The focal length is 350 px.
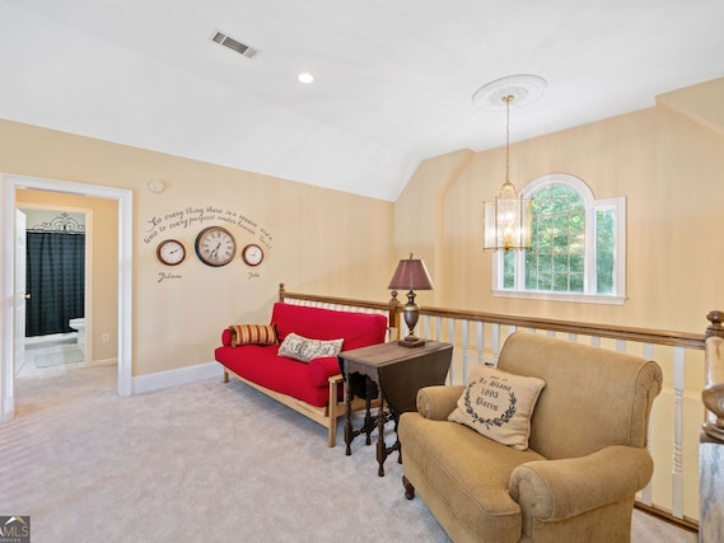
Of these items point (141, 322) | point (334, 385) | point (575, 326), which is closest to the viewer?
point (575, 326)

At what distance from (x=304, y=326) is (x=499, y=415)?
226cm

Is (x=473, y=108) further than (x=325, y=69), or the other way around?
(x=473, y=108)

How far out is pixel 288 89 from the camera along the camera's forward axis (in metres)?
3.36

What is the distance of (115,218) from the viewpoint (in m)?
4.63

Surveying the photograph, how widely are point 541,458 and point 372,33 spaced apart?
9.37 feet

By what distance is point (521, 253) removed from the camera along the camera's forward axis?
4.79m

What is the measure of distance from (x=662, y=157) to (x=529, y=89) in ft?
5.55

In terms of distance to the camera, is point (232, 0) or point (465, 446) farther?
point (232, 0)

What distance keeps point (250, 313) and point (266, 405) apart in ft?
4.67

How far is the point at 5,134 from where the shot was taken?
287 cm

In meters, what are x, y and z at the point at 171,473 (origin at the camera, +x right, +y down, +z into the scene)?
(-1.21, 1.27, 2.17)

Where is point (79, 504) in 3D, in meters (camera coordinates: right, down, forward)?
(-1.55, 1.27, 1.88)

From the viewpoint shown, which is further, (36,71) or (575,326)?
(36,71)

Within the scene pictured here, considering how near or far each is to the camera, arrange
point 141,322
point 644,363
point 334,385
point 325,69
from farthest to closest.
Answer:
point 141,322
point 325,69
point 334,385
point 644,363

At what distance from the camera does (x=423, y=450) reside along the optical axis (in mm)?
1696

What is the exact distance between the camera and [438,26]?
247 centimetres

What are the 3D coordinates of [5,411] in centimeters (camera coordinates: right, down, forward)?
(-297, 116, 284)

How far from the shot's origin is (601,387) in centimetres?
156

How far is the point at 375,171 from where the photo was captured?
5348 mm

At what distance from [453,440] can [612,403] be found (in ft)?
2.29

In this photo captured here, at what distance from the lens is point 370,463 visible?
7.64 ft

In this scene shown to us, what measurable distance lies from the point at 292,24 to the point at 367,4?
0.56 meters
